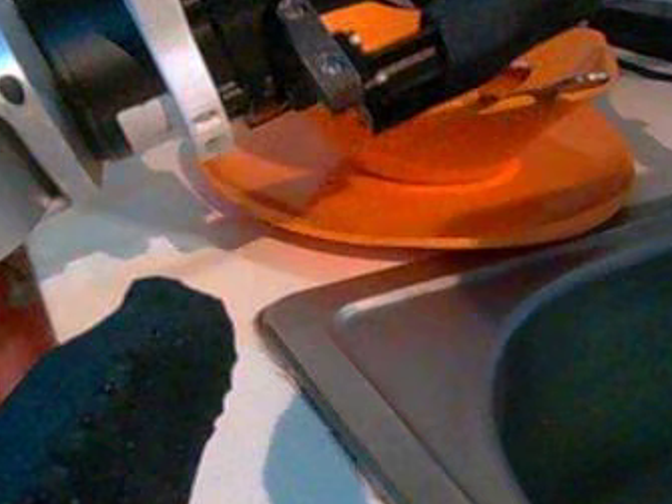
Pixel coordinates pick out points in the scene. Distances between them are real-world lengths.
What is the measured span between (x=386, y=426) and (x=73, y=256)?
0.190 meters

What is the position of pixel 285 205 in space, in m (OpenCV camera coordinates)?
(-0.024, -0.022, 0.390)

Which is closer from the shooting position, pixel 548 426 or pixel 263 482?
pixel 263 482

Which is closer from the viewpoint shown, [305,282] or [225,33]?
[225,33]

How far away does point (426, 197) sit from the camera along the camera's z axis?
0.388 m

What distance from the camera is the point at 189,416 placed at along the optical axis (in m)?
0.094

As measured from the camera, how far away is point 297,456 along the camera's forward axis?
270 millimetres

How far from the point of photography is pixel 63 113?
8.32 inches

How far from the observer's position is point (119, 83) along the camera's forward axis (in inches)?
8.48

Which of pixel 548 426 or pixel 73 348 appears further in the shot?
pixel 548 426

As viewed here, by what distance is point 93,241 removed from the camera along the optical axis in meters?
0.402

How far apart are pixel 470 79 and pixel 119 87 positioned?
96 mm

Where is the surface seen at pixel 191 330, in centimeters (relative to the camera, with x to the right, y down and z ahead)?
(-1.7, 0.9, 9.6)

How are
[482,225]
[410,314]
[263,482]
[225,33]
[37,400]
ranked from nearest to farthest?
[37,400] < [225,33] < [263,482] < [410,314] < [482,225]

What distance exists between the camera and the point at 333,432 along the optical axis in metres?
0.278

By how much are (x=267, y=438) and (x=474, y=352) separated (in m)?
0.084

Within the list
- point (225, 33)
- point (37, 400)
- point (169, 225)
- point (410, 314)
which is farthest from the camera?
point (169, 225)

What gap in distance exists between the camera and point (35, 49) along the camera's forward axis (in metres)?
0.207

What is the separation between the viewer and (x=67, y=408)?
0.075 meters

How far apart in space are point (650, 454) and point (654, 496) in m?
0.024

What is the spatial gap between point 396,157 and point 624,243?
114mm

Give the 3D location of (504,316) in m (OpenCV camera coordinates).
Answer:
(0.068, 0.026, 0.325)

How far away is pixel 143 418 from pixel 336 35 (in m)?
0.161
